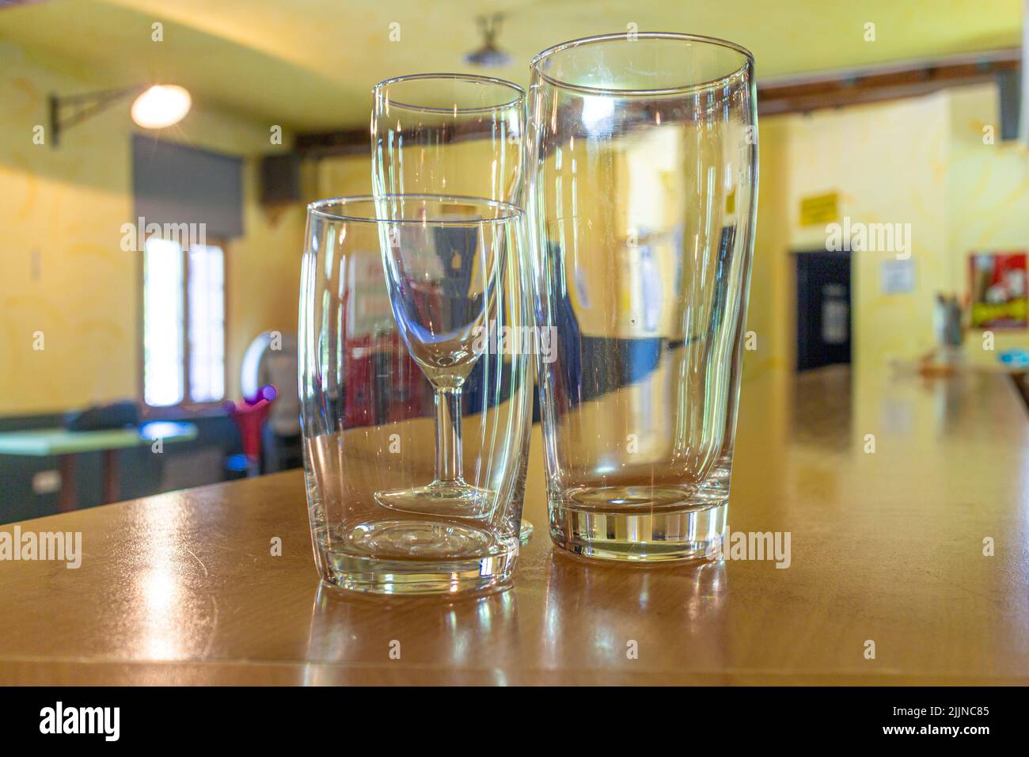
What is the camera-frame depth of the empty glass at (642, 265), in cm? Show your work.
Edges: (642, 33), (642, 561)
Real size parallel to the image plane ≈ 18.8 cm
Size in the image = 561 − 33 = 528 px
Focal length ≈ 930 px
Distance = focal length × real size ÷ size in the image = 930 × 18.8 ÷ 528 = 33.1 cm
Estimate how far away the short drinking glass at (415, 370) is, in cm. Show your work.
Edges: (415, 195), (415, 595)
Real size parallel to the image plane ≈ 12.9 cm
Size in the image = 595 − 195 = 400 px
Distance = focal length × real size ÷ size in the image = 930 × 12.9 ÷ 400 = 30.0 cm
